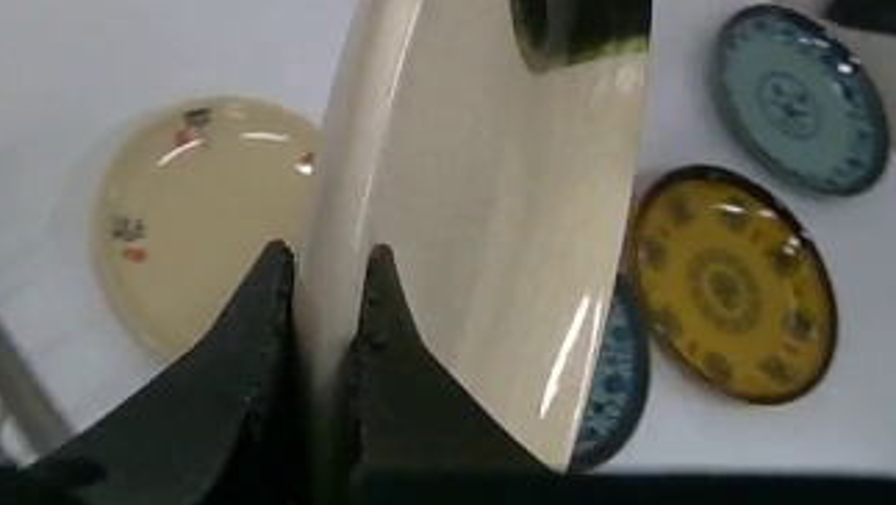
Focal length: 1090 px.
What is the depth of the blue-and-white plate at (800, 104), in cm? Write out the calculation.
Actual span ≈ 15.1 cm
Edge pixels: (724, 24), (878, 179)
Span in the image = sqrt((878 - 724)^2 + (179 - 24)^2) = 218 px
Depth = focal length * actual span / span in the image = 1090 * 15.1 / 218 = 75.5 cm
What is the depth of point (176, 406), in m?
0.090
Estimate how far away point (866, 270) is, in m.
0.721
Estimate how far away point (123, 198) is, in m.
0.530
